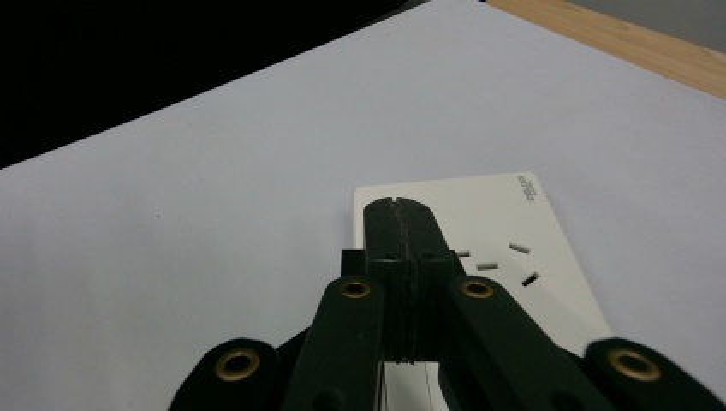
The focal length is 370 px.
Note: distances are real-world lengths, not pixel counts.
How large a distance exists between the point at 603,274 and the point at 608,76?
0.163 meters

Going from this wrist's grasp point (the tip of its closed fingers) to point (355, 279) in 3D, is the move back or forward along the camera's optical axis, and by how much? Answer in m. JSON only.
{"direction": "back", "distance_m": 0.038}

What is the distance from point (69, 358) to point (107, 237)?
67mm

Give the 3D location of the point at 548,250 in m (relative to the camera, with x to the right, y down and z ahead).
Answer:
(0.073, 0.018, 0.144)

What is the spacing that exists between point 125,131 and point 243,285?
0.571 ft

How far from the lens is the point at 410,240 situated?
8.5 cm

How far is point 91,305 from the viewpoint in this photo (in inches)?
7.00

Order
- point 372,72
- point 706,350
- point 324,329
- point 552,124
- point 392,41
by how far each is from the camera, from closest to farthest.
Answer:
point 324,329
point 706,350
point 552,124
point 372,72
point 392,41

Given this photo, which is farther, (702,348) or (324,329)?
(702,348)

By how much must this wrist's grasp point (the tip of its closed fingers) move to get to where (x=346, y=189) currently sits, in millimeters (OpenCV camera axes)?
(-18, -15, 98)

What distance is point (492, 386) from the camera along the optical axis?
5.2 cm

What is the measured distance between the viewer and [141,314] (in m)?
0.172

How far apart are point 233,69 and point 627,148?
0.650 m

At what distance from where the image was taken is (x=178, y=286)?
0.180m

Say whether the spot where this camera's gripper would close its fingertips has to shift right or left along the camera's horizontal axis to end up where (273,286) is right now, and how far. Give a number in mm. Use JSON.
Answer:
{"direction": "left", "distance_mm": 51}

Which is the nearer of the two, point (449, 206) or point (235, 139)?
point (449, 206)

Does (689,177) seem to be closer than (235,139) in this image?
Yes

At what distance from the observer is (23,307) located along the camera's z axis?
181 millimetres

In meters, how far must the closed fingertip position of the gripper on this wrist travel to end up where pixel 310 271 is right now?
0.078

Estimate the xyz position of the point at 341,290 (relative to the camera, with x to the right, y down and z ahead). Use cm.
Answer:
(-0.4, 1.6, 7.1)

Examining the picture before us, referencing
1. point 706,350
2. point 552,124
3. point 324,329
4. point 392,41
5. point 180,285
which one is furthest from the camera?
point 392,41

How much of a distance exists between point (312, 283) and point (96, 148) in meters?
0.199

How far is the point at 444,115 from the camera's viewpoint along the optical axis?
0.244m

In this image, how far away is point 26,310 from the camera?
17.9 cm

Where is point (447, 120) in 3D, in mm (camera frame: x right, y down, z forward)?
(55, -54, 240)

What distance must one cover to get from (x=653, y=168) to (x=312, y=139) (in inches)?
7.67

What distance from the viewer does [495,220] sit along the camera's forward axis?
0.156 meters
